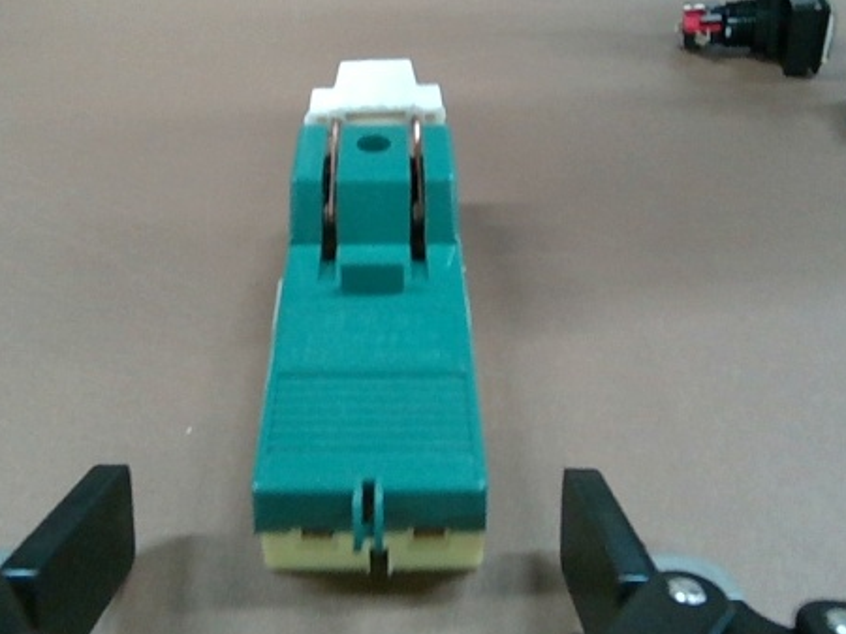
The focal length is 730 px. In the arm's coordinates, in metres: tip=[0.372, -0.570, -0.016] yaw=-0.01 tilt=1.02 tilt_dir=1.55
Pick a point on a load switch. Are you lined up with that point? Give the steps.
Load switch: pixel (371, 348)
Spot straight below the gripper: (347, 509)
Gap right in the picture ≈ 0.006 m
Gap up in the picture ≈ 0.016 m
Picture right, in the arm's axes = (cos(yaw), sin(yaw)) = (cos(-0.01), sin(-0.01)) = (1.000, -0.010)
Picture up, in the arm's axes = (-sin(yaw), cos(yaw)) = (0.010, 1.000)
Move = gap right * picture right + gap up * picture up = 0.006 * (1.000, -0.010) + 0.016 * (0.010, 1.000) = (0.006, 0.016) m
New position = tip + move = (0.372, -0.570) + (0.006, 0.016) = (0.378, -0.554) m
Distance to move = sqrt(0.006^2 + 0.016^2) = 0.017 m
Lined up (within 0.02 m)? 0.017 < 0.02, so yes
